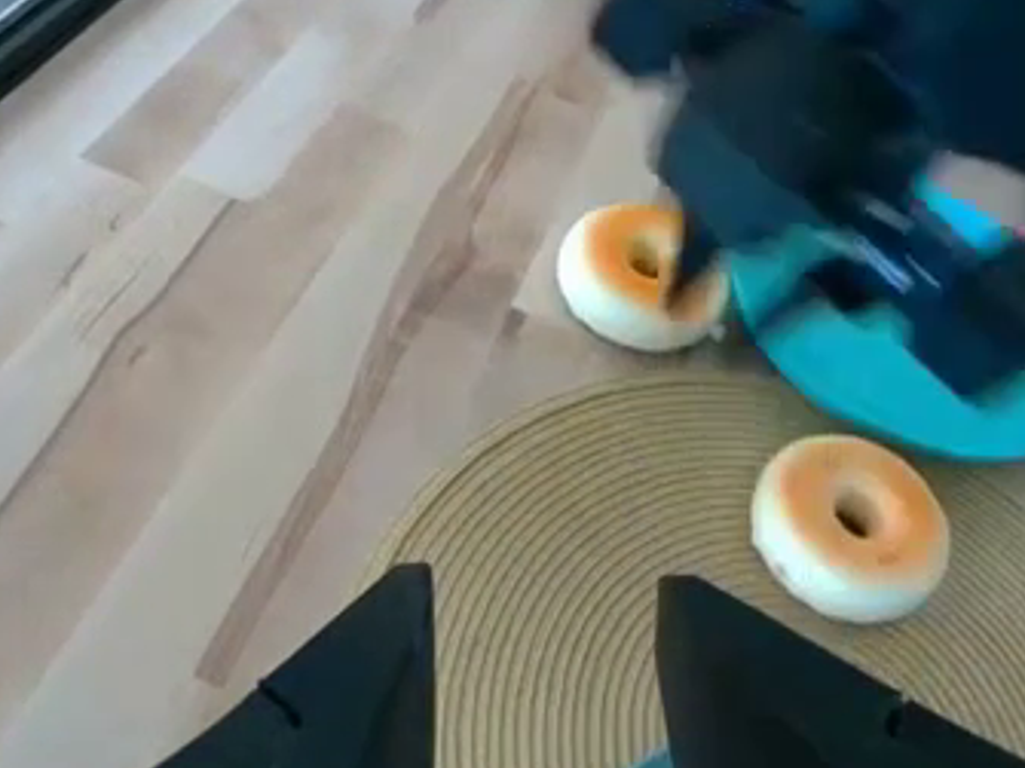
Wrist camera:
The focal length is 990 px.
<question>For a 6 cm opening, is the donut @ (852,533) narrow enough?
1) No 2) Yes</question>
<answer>1)</answer>
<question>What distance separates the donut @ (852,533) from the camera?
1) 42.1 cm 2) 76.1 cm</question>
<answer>1)</answer>
